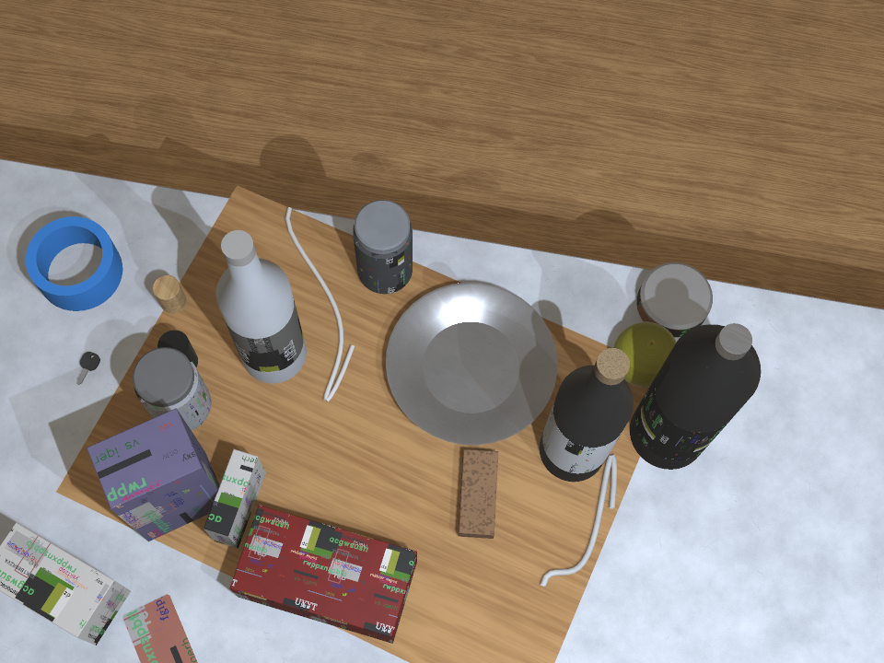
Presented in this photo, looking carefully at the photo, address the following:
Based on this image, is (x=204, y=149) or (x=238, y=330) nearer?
(x=238, y=330)

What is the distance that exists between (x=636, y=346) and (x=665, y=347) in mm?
32

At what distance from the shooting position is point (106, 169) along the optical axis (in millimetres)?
2139

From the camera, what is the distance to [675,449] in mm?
1266

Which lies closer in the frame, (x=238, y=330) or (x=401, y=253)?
(x=238, y=330)

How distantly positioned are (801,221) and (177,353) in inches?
50.85

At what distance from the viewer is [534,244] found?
210.3 centimetres

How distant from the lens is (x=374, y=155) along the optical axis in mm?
2160

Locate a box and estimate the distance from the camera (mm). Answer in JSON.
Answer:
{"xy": [324, 574], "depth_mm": 1231}

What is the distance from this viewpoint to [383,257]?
130.8 centimetres

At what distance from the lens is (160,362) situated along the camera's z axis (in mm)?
1257

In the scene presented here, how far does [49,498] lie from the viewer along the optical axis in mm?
1318

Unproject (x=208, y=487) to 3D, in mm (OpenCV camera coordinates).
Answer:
(-242, 162, 1226)

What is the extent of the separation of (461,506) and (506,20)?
1252 mm

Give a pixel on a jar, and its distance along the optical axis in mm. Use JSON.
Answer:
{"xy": [171, 386], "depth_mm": 1248}

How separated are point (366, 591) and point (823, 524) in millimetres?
519

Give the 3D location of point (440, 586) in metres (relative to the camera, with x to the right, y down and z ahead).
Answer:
(-0.002, 0.278, 1.292)

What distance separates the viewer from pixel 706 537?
1.317m

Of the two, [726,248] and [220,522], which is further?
[726,248]
